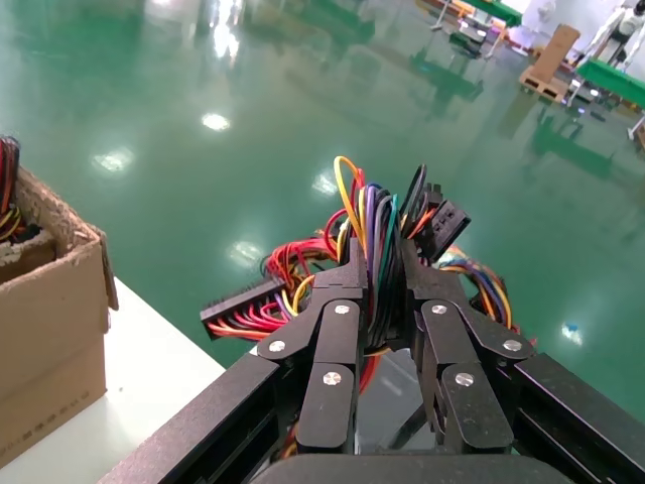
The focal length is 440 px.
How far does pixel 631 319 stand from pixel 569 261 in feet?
1.381

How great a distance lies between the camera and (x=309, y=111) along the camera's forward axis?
2.837 meters

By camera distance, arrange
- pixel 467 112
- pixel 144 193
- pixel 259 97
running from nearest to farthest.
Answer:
pixel 144 193, pixel 259 97, pixel 467 112

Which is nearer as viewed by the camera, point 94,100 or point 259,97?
point 94,100

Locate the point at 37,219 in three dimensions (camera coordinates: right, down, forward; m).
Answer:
(-0.284, -0.023, 0.459)

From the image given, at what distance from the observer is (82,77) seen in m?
2.347

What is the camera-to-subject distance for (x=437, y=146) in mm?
2991

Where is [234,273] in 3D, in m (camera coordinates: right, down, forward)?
(-0.325, 0.118, 1.664)

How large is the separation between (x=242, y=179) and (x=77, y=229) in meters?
1.707

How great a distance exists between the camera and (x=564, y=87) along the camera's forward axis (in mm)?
4299

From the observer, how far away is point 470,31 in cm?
527.8

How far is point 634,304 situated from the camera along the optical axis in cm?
222.8

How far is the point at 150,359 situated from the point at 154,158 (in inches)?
61.77

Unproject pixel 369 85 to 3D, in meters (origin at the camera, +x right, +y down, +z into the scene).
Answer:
(0.377, -1.244, 3.480)

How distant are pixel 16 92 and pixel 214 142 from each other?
2.884ft

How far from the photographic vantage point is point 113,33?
282.1 cm

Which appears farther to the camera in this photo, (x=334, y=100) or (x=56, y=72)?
(x=334, y=100)

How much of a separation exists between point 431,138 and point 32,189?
9.476ft

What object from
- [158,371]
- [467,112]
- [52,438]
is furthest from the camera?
[467,112]

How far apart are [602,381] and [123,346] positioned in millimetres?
1889

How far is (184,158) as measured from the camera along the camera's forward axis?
2.098 meters

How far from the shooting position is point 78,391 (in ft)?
1.734

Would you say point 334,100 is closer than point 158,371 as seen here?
No
